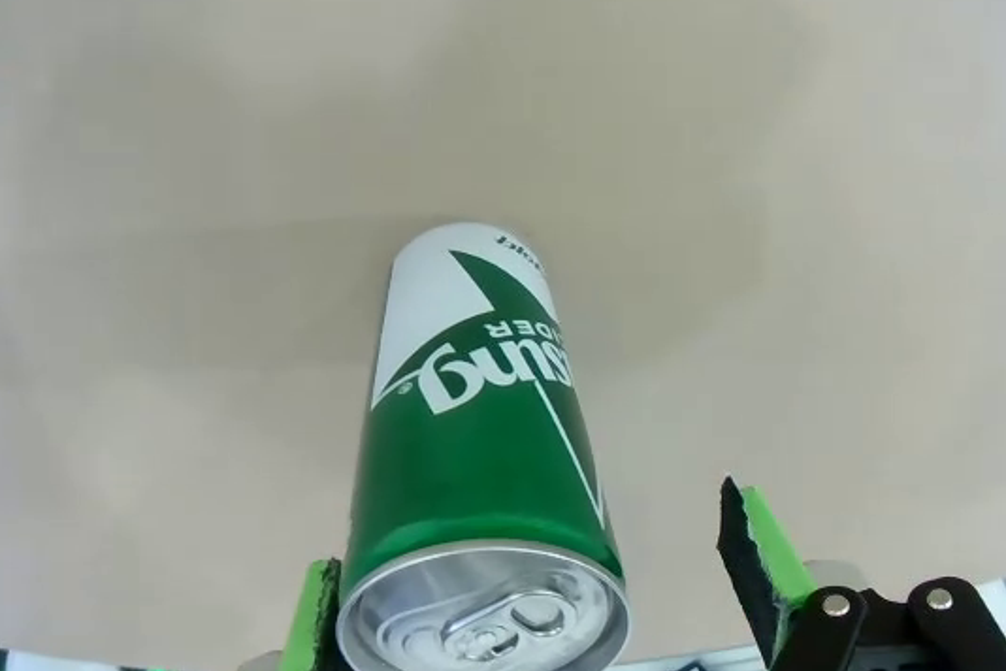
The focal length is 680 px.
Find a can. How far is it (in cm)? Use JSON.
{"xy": [483, 570], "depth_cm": 10.2}
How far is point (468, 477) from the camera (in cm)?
11.1
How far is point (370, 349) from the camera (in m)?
0.23
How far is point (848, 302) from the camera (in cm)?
23.2
